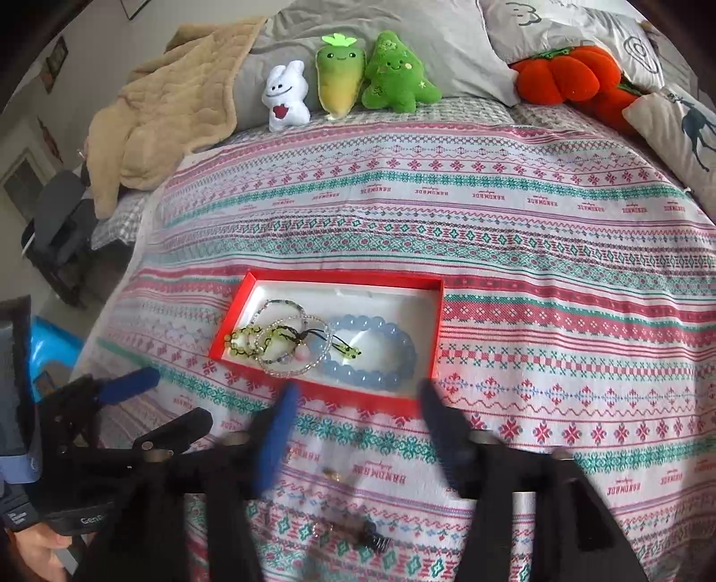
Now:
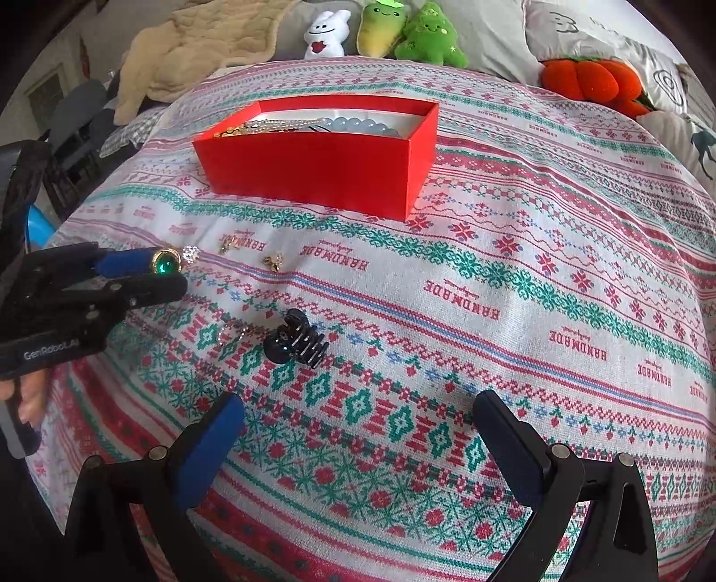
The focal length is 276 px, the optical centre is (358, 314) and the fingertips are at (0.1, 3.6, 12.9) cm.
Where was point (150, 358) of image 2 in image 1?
[272, 554]
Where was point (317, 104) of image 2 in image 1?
[315, 278]
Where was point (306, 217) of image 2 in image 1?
[346, 429]
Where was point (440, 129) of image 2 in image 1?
[442, 260]
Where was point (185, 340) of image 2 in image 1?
[292, 538]
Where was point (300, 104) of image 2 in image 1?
[295, 278]
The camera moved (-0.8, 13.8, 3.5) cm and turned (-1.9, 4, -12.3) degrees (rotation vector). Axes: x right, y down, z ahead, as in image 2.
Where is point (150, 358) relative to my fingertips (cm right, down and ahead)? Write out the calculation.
Match in image 1: (272, 554)
Lens distortion: too large to triangulate
Estimated depth: about 11.4 cm
Right of the camera: about -11.0 cm
Down from the camera: about 2.3 cm
Offset = (right, down, depth) - fingertips = (-11.0, 2.3, 11.4) - (0.1, 3.6, 12.9) = (-11.1, -1.3, -1.5) cm
Between the fingers? no
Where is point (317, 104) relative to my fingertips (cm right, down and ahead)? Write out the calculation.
Match in image 1: (315, 278)
Lens distortion: too large to triangulate
Estimated depth: about 18.9 cm
Right of the camera: about -3.6 cm
Down from the camera: about -18.4 cm
Offset = (right, down, depth) - fingertips = (-3.6, -18.4, 18.9) - (0.1, 3.6, 12.9) = (-3.7, -22.0, 6.0) cm
Between the fingers? no
